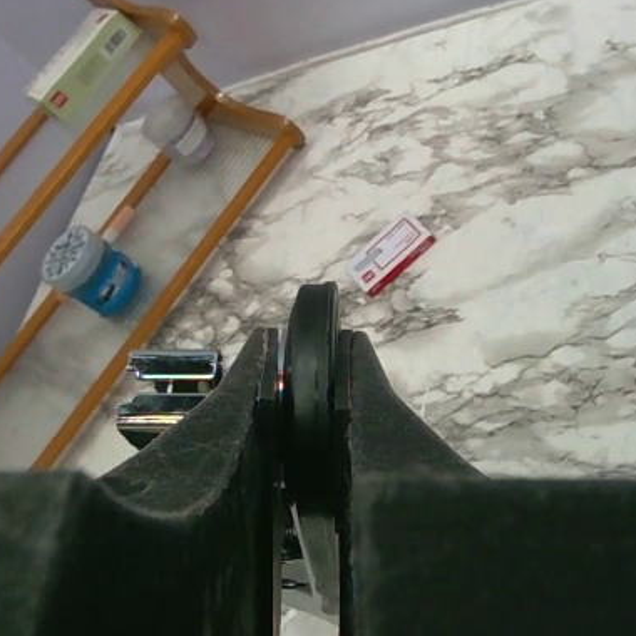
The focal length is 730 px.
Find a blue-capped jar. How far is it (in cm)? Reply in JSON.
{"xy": [86, 270], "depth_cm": 66.7}
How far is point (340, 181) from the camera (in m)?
0.665
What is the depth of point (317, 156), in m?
0.705
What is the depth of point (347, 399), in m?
0.104
